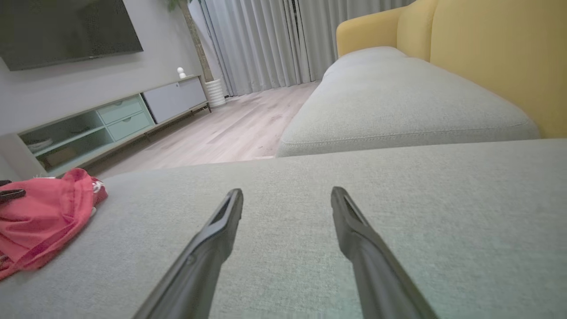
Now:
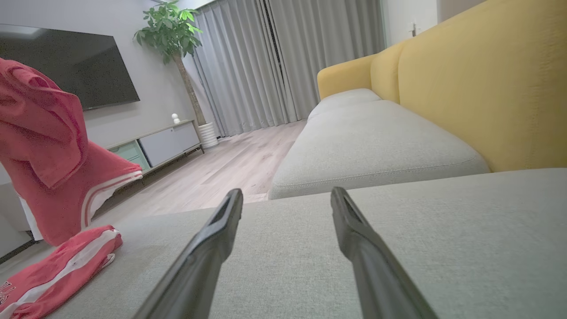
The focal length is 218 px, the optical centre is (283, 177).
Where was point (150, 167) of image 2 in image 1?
[155, 124]
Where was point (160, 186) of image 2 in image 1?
[165, 144]
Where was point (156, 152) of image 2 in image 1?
[160, 108]
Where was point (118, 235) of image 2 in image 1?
[102, 187]
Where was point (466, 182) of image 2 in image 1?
[528, 146]
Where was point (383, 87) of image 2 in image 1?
[412, 44]
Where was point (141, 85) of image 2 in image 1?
[145, 33]
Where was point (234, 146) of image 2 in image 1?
[242, 106]
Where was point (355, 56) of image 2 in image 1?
[381, 8]
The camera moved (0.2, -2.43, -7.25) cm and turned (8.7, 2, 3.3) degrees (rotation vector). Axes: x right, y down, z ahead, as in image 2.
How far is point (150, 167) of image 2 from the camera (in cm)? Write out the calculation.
In image 1: (155, 124)
Lens distortion: small
Corrected for the turn = (155, 124) rotated by (-8.7, -2, -3.3) degrees = (146, 165)
Parallax in x = 146 - 150 = -4 px, too small to triangulate
Depth ~ 225.9 cm
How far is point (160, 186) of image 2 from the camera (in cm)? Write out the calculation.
In image 1: (165, 144)
Lens distortion: small
Corrected for the turn = (165, 144) rotated by (-8.7, -2, -3.3) degrees = (155, 184)
Parallax in x = 155 - 160 = -5 px, too small to triangulate
Depth ~ 214.6 cm
